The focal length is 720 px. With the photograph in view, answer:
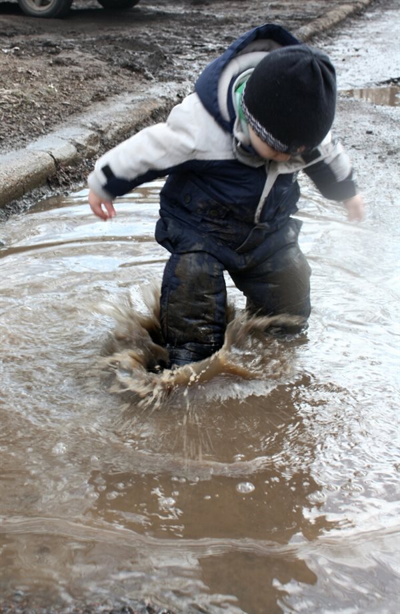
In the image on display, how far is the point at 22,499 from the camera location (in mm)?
1840

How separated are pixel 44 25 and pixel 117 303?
735 cm

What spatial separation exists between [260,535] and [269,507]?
0.12 m

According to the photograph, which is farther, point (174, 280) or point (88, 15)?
point (88, 15)

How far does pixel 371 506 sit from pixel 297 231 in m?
1.17

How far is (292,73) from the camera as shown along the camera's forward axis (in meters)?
2.03

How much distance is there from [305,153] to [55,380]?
1.13 m

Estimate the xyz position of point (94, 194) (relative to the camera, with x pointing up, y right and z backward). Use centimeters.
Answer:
(38, -36, -241)

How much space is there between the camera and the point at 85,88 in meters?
5.67

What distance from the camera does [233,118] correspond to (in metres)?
2.26

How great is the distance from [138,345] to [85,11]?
9.73 metres

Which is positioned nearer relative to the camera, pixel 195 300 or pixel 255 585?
pixel 255 585

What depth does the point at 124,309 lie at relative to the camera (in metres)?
2.82

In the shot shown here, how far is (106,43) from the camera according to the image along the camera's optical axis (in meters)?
8.02

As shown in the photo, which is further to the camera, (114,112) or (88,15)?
(88,15)

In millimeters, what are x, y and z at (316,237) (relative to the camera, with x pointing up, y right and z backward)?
(359, 596, -3666)

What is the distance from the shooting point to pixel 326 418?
2.26 meters

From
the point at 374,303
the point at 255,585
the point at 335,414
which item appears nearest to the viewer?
the point at 255,585

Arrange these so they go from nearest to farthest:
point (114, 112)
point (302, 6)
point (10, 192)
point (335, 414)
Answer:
1. point (335, 414)
2. point (10, 192)
3. point (114, 112)
4. point (302, 6)

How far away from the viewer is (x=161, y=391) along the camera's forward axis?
7.87ft

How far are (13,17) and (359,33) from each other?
5.32 metres

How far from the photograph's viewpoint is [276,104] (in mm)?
2080

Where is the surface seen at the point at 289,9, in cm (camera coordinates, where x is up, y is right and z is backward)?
(523, 156, -1258)
